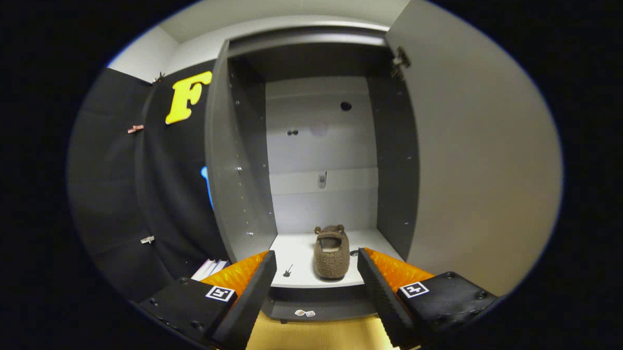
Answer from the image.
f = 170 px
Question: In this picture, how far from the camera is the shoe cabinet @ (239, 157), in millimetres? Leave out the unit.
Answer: 319

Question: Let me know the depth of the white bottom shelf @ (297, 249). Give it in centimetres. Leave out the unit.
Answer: 43.4

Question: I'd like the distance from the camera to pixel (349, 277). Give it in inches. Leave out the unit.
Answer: 11.5

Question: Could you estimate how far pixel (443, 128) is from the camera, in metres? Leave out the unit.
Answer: 0.196

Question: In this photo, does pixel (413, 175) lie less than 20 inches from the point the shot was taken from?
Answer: Yes

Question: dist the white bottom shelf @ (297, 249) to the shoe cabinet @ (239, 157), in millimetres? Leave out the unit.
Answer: 317

